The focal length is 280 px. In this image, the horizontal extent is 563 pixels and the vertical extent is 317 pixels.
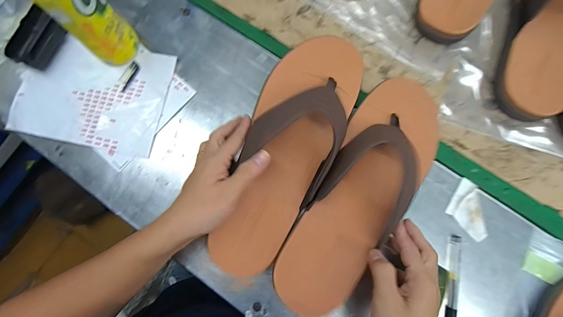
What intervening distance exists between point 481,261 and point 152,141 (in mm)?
447

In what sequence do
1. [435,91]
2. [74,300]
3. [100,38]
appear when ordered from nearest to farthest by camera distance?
[74,300]
[100,38]
[435,91]

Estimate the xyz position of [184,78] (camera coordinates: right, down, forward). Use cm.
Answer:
(-13.6, -11.3, 39.9)

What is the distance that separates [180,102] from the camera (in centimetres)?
39.1

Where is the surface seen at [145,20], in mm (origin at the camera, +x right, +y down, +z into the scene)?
(-201, -204, 420)

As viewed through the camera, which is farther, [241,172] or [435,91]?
[435,91]

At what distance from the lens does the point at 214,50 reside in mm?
407

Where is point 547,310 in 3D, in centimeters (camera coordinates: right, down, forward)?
(30.3, 17.3, 32.4)

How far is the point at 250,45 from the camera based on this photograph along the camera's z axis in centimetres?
40.4

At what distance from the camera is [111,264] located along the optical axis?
0.882ft

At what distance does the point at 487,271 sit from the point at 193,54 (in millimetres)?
477

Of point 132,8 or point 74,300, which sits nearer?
point 74,300

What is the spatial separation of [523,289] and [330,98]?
0.328 metres

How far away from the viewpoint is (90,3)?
12.33 inches

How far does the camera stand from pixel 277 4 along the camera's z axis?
418 mm

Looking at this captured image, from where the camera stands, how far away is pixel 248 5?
1.369 ft

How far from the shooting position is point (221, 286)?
1.164ft

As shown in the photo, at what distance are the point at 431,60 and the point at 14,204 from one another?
4.560 ft

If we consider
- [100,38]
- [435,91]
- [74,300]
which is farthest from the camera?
[435,91]

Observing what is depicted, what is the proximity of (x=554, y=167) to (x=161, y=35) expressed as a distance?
1.860 feet

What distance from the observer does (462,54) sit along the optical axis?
1.319ft

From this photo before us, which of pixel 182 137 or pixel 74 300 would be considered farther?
pixel 182 137

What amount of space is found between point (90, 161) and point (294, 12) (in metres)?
0.354
